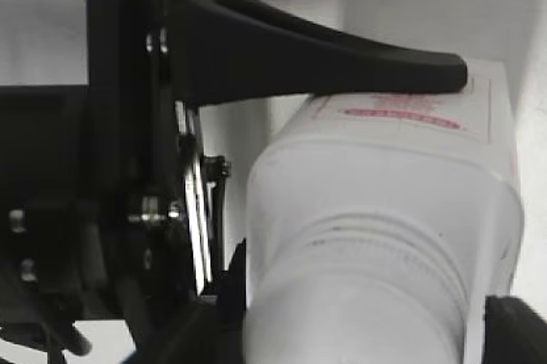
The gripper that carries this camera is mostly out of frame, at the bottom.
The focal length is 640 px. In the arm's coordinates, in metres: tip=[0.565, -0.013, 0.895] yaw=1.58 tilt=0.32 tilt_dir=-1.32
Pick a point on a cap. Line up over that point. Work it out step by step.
Cap: at (360, 360)
Where the gripper would land: (350, 348)
Error right in the picture ≈ 0.004 m
Error up in the picture ≈ 0.002 m
Picture right, in the arm's axes = (cos(yaw), sin(yaw)) = (cos(1.58), sin(1.58)) = (-0.009, 1.000)
Picture up, in the arm's axes = (-sin(yaw), cos(yaw)) = (-1.000, -0.009)
Move = error right × picture right + error up × picture up = 0.004 × (-0.009, 1.000) + 0.002 × (-1.000, -0.009) = (-0.002, 0.004) m
New position = tip + move = (0.565, -0.013) + (-0.002, 0.004) = (0.563, -0.009) m
Distance to move = √((-0.002)² + 0.004²) = 0.004 m
Lined up before moving (within 0.02 m)? 0.004 < 0.02, so yes
